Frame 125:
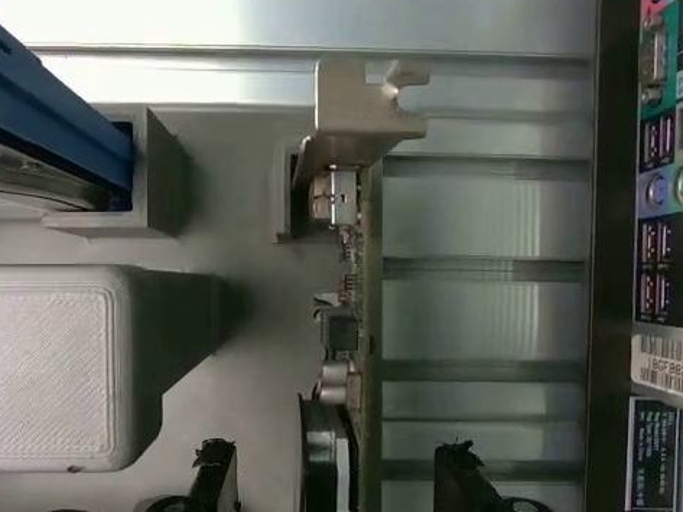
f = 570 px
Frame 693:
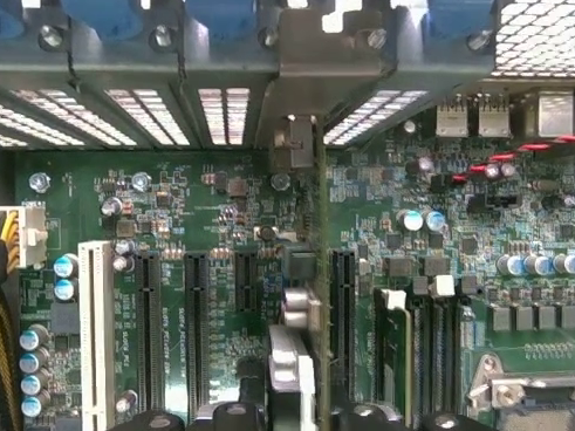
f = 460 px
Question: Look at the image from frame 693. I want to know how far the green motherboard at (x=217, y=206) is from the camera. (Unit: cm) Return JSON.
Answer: {"result_cm": 19.5}

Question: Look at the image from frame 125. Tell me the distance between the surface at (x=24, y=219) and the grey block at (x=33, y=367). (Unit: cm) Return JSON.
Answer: {"result_cm": 15.7}

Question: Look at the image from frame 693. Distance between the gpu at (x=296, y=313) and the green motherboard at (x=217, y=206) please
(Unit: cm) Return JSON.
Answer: {"result_cm": 7.0}

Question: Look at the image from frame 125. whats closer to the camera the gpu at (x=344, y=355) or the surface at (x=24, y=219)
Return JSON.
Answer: {"result": "gpu at (x=344, y=355)"}

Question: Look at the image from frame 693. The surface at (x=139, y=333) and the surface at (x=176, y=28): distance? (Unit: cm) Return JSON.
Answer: {"result_cm": 14.1}

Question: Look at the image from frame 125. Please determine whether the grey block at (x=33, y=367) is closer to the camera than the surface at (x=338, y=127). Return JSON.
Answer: {"result": true}

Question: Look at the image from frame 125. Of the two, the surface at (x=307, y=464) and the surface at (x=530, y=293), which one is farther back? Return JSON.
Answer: {"result": "surface at (x=530, y=293)"}

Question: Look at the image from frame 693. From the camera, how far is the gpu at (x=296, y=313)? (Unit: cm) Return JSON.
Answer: {"result_cm": 14.3}

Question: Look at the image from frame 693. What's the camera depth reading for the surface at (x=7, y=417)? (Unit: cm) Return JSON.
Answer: {"result_cm": 18.0}

